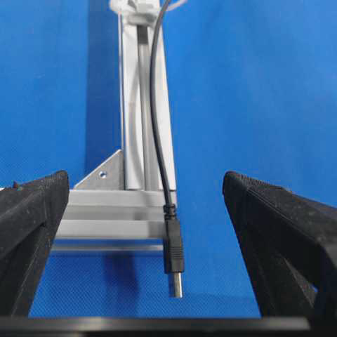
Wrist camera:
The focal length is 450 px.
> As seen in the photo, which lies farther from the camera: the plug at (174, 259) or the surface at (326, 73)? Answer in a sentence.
Checking the plug at (174, 259) against the surface at (326, 73), the farther from the camera turns out to be the surface at (326, 73).
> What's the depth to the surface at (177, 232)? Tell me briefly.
The surface at (177, 232) is at a depth of 229 mm.
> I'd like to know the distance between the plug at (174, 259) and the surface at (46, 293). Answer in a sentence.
The real-world distance between the plug at (174, 259) and the surface at (46, 293) is approximately 74 mm.
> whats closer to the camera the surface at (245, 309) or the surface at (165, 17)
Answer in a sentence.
Looking at the surface at (245, 309) and the surface at (165, 17), what sits nearer the lens is the surface at (245, 309).
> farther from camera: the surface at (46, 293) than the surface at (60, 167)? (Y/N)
N
